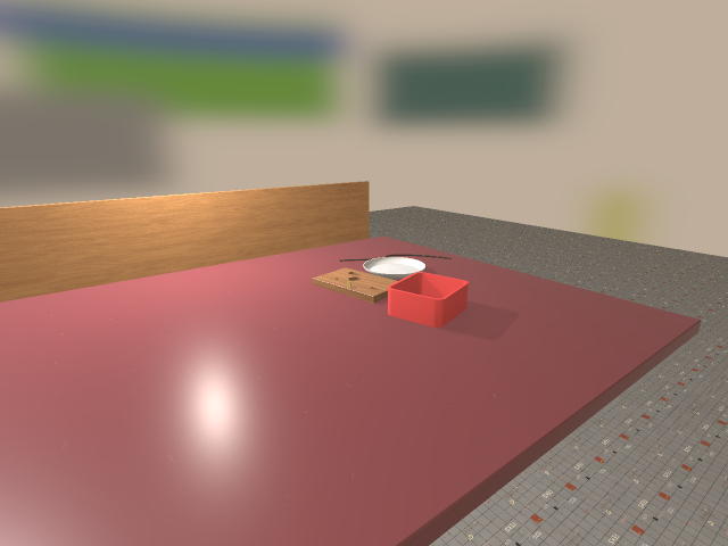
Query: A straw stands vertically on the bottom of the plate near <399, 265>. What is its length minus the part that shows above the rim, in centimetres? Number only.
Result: 1.6
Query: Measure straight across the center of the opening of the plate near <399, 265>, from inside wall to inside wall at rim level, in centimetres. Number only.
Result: 16.3
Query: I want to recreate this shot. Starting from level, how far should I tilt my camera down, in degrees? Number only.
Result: 17
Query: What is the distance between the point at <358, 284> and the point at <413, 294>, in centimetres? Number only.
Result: 20.6
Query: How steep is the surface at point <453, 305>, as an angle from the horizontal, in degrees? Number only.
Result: 90
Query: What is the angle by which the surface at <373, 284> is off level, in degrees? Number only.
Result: 0
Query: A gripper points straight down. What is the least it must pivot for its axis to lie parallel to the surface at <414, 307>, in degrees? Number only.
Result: 0
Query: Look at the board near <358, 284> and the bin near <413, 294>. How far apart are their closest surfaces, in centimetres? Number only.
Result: 4.4
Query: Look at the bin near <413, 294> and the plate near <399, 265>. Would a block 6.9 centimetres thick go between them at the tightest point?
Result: yes
